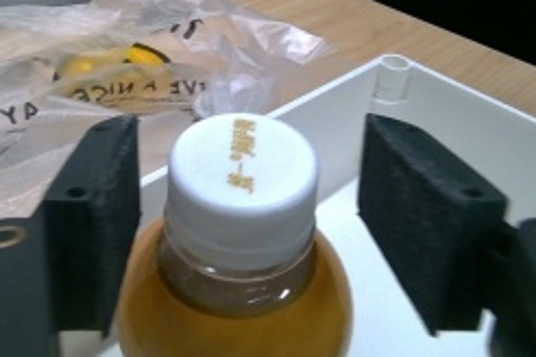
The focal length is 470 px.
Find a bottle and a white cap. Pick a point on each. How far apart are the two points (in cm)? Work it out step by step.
Bottle: at (234, 310), depth ~ 8.0 cm
White cap: at (242, 168), depth ~ 7.5 cm
Gap in the image plane ~ 2.5 cm
Depth gap = 8.0 - 7.5 = 0.5 cm
Distance = sqrt(gap in the image plane**2 + depth gap**2) = sqrt(2.5**2 + 0.5**2) = 2.5 cm
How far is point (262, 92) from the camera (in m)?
0.333
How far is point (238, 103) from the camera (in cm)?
34.0
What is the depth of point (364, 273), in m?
0.262
